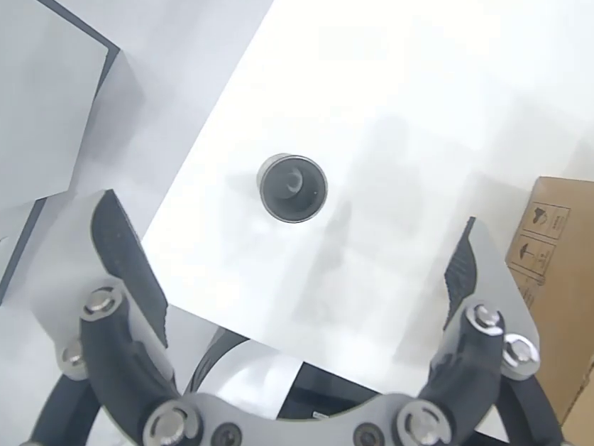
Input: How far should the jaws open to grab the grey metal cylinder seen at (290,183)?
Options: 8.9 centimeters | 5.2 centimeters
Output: 5.2 centimeters
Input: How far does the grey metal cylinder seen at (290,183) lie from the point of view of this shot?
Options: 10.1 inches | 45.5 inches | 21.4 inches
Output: 10.1 inches
